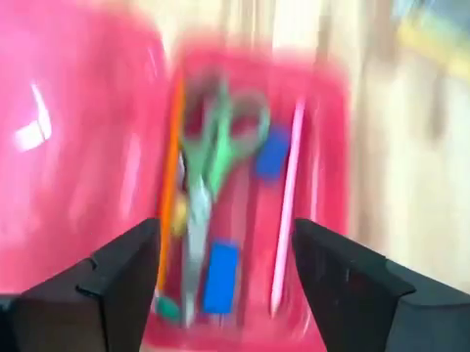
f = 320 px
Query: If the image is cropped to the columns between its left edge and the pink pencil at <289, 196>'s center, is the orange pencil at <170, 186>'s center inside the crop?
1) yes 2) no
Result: 1
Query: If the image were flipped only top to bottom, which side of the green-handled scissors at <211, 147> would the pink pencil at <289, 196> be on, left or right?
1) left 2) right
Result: 2
